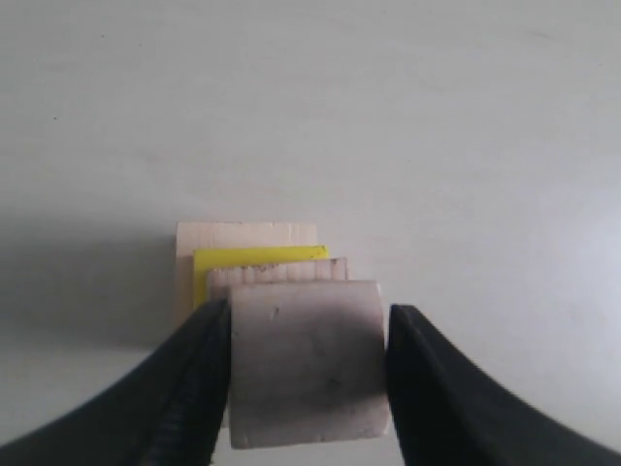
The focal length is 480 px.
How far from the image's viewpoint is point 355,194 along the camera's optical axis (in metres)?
0.378

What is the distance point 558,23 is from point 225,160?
1.115ft

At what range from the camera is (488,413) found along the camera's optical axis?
2.84 inches

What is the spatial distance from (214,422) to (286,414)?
1.0cm

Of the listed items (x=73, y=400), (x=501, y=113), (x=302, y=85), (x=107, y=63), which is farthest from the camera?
(x=501, y=113)

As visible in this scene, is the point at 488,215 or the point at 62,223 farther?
the point at 488,215

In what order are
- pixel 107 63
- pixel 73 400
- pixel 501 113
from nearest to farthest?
pixel 73 400 < pixel 107 63 < pixel 501 113

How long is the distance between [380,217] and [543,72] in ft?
0.700

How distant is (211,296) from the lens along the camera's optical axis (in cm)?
15.9

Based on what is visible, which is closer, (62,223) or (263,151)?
(62,223)

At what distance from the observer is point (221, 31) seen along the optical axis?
0.373 m

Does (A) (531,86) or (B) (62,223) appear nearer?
(B) (62,223)

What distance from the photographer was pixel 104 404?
7.2 cm

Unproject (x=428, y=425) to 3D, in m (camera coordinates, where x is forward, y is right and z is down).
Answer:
(0.087, 0.022, 0.039)

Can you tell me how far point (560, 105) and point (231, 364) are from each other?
1.406 ft

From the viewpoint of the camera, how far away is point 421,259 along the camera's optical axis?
38.3cm

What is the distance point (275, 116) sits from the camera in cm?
37.2

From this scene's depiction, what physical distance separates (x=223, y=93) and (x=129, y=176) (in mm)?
93

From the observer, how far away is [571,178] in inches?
16.86

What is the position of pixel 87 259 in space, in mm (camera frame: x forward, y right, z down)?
(325, -149, 32)

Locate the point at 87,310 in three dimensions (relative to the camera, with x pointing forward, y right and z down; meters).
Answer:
(0.321, -0.147, 0.066)

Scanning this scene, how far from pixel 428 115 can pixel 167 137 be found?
213mm

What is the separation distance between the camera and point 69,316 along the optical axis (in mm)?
317
